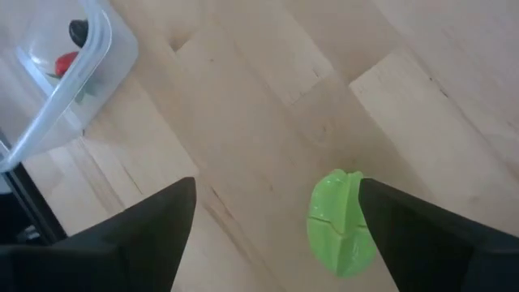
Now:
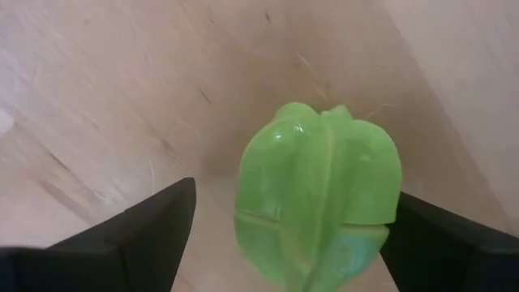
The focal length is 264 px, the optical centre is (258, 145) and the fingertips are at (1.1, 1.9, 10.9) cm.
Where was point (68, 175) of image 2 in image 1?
[220, 203]
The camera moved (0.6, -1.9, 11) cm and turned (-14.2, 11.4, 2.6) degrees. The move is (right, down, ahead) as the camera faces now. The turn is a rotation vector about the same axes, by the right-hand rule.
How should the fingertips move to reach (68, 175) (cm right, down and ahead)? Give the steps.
In image 1: (220, 203)
Lens distortion: small
Corrected for the turn = (220, 203) rotated by (14.2, -11.4, -2.6) degrees = (167, 141)
Disparity in x = 167 − 68 = 99 px
Pixels from centre = 167 − 258 = -91 px
Depth = (focal length × move right − pixels from centre × move ahead) ÷ disparity = (264 × 0.6 − (-91) × 11) ÷ 99 = (158.4 − (-1001)) ÷ 99 = 1159.4 ÷ 99 = 11.7 cm
Right of the camera = (x − centre x) × depth ÷ focal length = (68 − 258) × 11.7 ÷ 264 = -8.4 cm
Down from the camera = (y − centre y) × depth ÷ focal length = (175 − 145) × 11.7 ÷ 264 = 1.3 cm
Offset = (right, down, depth) − fingertips = (-8.4, 1.3, 11.7) − (1.1, 1.9, 10.9) = (-9.5, -0.6, 0.8) cm
If I closed now, would that point be between the fingertips? no
